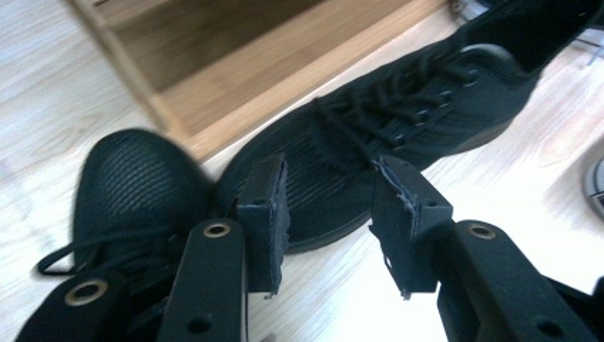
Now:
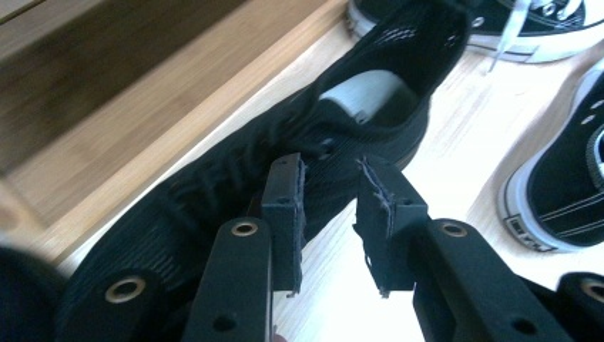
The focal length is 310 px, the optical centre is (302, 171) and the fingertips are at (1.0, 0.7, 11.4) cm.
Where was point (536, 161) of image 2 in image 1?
out of view
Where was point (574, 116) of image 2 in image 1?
out of view
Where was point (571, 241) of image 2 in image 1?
out of view
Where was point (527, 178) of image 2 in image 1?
out of view
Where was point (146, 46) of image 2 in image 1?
[274, 6]
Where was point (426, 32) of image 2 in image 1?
[555, 3]
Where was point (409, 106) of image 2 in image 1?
[534, 63]
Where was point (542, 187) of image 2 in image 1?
out of view
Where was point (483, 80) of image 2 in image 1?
[580, 72]
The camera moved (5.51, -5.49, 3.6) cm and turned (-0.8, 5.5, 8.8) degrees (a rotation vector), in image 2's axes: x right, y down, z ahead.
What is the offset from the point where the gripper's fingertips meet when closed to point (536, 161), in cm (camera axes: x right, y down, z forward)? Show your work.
Same point in image 1: out of view, so can't triangulate
Depth ≈ 22.8 cm
Right of the camera ≈ 17.4 cm
Down from the camera ≈ -0.7 cm
From the fingertips = (right, down, depth) − fingertips = (17.4, -0.7, 22.8) − (1.0, 0.7, 11.4) = (16.4, -1.4, 11.4) cm
Would the fingertips close on that exact spot? no
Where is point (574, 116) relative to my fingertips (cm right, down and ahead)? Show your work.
Same point in image 1: out of view, so can't triangulate
Depth ≈ 24.3 cm
Right of the camera ≈ 21.6 cm
Down from the camera ≈ -4.4 cm
From the fingertips = (right, down, depth) − fingertips = (21.6, -4.4, 24.3) − (1.0, 0.7, 11.4) = (20.6, -5.1, 12.9) cm
Would the fingertips close on that exact spot? no
